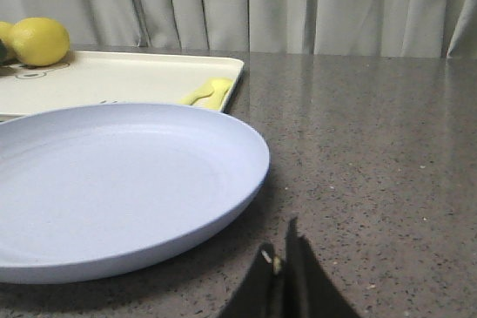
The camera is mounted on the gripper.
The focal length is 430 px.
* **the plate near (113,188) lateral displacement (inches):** 4.8 left
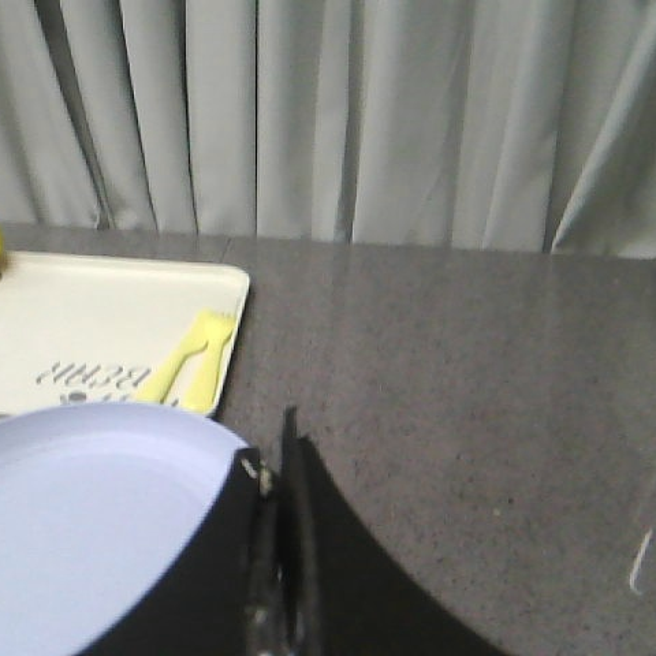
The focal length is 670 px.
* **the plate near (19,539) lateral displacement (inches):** 5.6 left
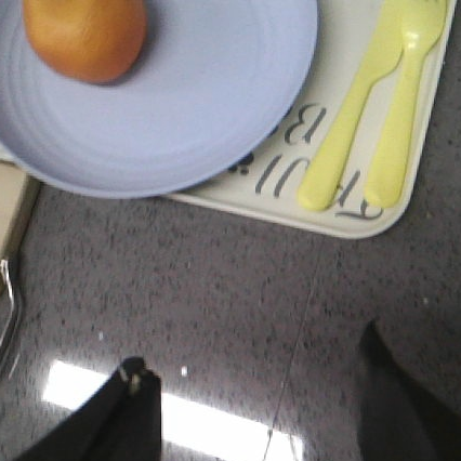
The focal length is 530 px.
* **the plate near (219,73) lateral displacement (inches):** 0.8 left
